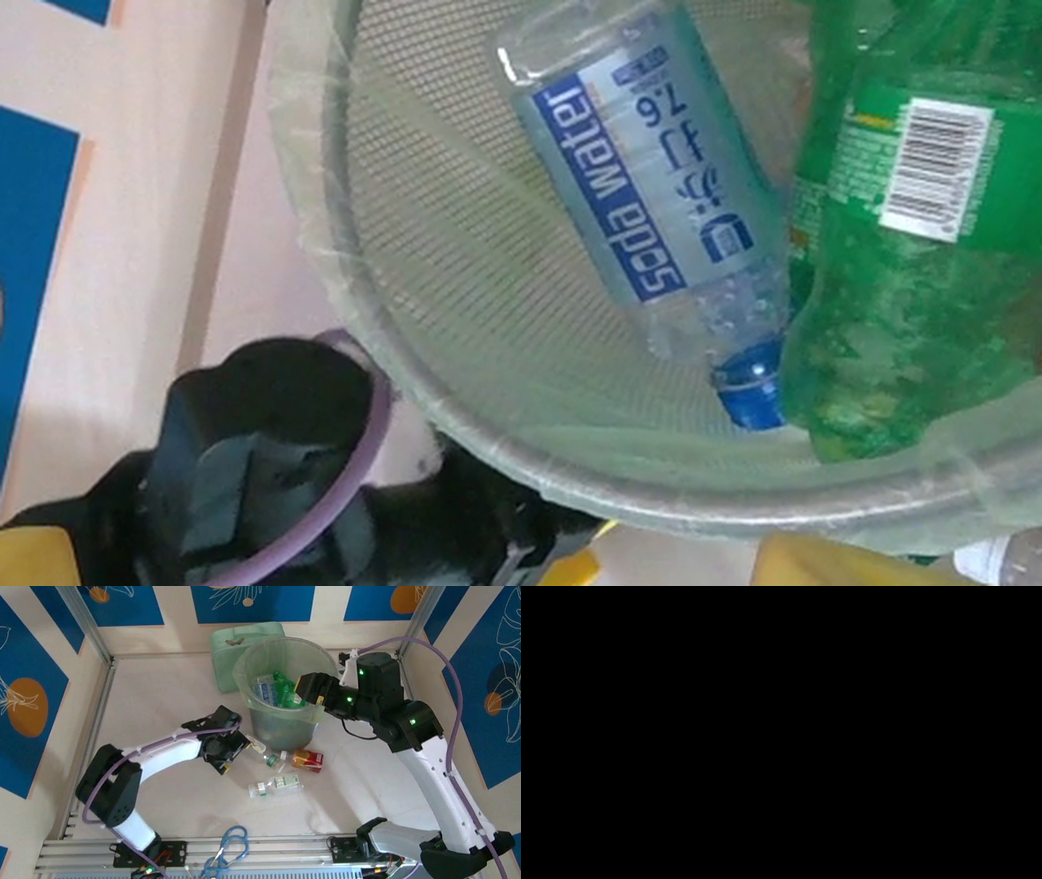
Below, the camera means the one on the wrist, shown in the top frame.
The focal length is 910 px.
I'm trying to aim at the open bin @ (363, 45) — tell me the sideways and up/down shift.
1.6 cm to the left / 0.1 cm up.
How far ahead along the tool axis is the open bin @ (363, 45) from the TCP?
Approximately 22.0 cm.
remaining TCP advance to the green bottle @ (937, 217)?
Approximately 12.5 cm.
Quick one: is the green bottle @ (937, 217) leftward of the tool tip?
No.
